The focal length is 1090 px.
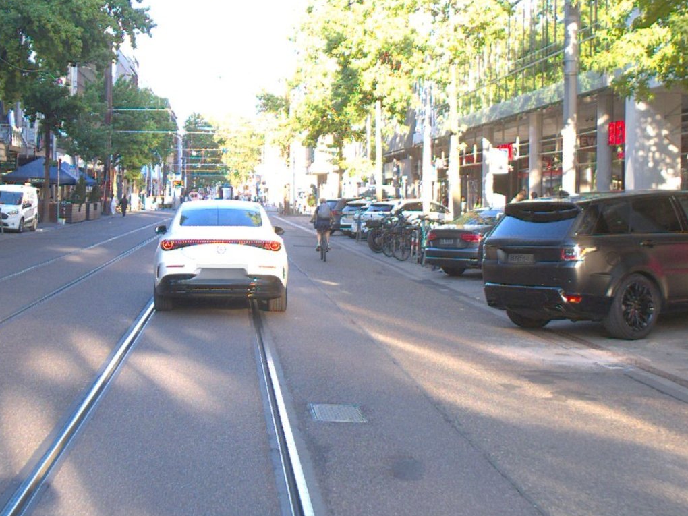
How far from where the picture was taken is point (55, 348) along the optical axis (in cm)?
1099

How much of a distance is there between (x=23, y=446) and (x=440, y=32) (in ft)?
69.1

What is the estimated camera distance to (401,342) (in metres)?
12.1

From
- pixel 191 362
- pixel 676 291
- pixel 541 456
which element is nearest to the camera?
pixel 541 456

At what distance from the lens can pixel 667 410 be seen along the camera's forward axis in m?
8.99

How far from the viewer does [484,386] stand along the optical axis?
31.6ft

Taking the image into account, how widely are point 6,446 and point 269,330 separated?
22.2 feet

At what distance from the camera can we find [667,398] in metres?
9.57

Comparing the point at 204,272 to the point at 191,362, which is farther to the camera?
the point at 204,272

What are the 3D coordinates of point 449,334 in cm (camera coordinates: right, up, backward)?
(125, -87, -1334)

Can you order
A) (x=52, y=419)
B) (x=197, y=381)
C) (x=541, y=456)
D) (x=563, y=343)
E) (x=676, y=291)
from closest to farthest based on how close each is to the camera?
(x=541, y=456), (x=52, y=419), (x=197, y=381), (x=563, y=343), (x=676, y=291)

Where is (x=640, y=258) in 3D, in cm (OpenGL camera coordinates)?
(356, 1, -1358)

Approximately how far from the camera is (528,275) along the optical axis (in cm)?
1374

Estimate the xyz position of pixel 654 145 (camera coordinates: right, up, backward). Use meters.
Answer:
(6.92, 2.42, -25.04)

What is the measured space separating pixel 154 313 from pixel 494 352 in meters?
4.91

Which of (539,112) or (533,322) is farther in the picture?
(539,112)

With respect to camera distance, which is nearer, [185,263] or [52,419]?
[52,419]

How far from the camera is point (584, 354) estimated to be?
12.2 meters

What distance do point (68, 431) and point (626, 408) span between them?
445cm

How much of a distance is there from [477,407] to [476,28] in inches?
804

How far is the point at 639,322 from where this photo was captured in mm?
13726

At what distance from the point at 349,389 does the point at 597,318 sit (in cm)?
577

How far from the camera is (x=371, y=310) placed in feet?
51.6
